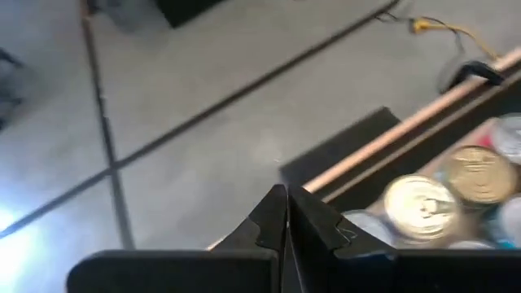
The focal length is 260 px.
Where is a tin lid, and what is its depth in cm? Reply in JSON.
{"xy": [420, 204], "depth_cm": 33.3}
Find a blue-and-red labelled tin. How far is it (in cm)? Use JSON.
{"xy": [501, 218], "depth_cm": 32.6}
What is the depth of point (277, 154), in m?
1.483
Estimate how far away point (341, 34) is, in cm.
178.5
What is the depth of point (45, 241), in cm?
157.9
